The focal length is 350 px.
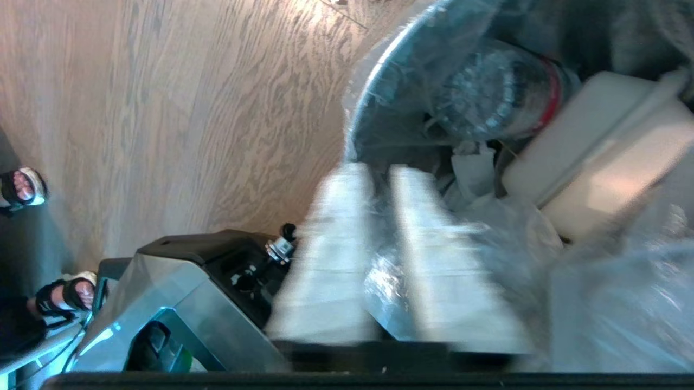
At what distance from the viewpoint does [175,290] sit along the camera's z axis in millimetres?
390

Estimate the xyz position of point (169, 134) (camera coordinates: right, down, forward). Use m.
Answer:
(-0.366, -0.130, 0.705)

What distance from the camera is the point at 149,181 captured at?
0.78 meters

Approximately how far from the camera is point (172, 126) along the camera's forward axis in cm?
69.3

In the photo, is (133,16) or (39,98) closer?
(133,16)

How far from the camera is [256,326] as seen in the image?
34.2 cm

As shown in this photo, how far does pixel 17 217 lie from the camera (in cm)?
112.7

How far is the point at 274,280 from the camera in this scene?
15.35 inches

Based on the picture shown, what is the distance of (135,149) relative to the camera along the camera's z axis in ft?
2.54

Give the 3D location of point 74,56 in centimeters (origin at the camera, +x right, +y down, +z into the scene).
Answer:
(-63.6, -32.7, 79.5)

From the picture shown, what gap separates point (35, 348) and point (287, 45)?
111.5cm

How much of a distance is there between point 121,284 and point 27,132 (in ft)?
2.78

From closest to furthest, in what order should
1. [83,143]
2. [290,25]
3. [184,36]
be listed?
1. [290,25]
2. [184,36]
3. [83,143]

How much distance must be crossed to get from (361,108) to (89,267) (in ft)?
3.90

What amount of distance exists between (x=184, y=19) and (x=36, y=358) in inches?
41.28

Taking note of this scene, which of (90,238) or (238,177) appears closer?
(238,177)

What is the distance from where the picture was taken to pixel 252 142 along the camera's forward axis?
603 millimetres

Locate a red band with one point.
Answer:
[554,97]
